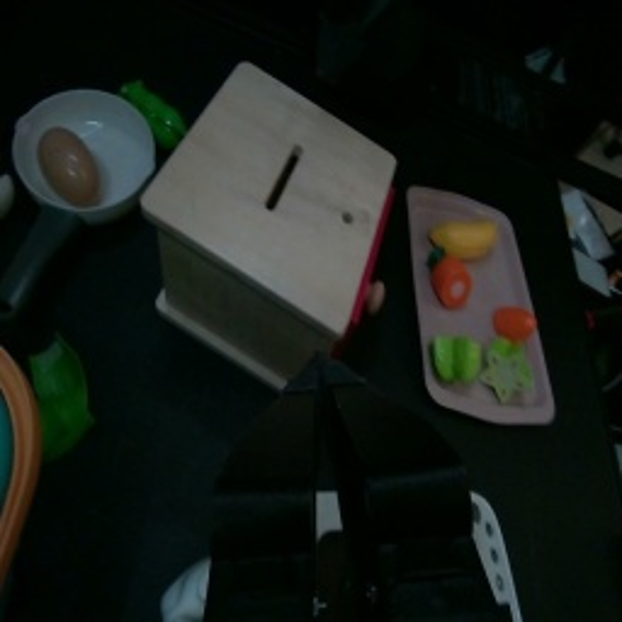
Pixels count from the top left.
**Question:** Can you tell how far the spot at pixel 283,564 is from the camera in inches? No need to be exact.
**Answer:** 3

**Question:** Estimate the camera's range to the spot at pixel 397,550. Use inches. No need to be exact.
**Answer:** 3

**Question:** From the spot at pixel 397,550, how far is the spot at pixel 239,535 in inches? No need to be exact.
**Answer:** 1

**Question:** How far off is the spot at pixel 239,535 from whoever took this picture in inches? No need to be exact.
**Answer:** 3

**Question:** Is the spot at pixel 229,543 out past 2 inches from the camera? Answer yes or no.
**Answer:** Yes.

